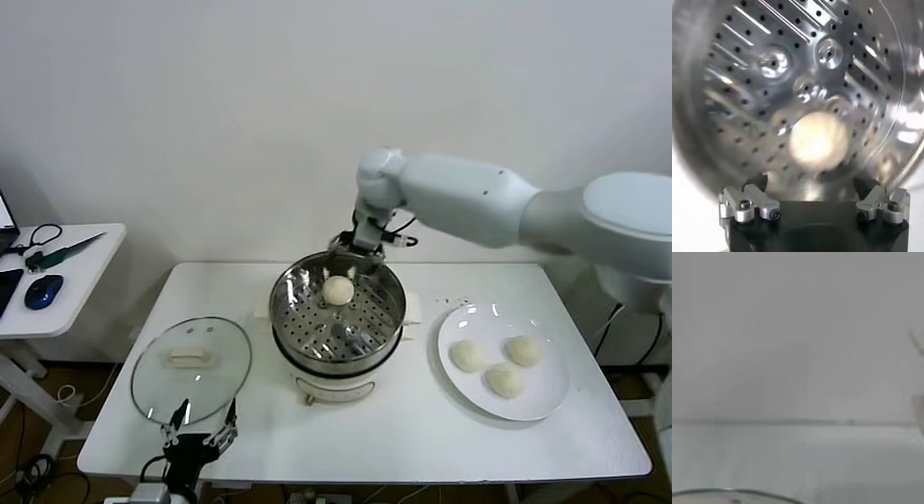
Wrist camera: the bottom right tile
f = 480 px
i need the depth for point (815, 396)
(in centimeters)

about 72.0 cm

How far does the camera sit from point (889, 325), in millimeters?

about 684 mm

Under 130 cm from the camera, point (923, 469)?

yes

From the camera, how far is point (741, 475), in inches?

about 22.4 in

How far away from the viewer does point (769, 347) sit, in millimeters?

about 704 mm

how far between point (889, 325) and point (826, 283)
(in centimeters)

about 10.5 cm

